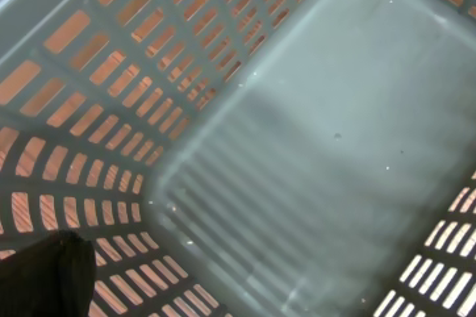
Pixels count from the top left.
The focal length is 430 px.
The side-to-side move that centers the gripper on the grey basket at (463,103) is fifteen centimetres right.
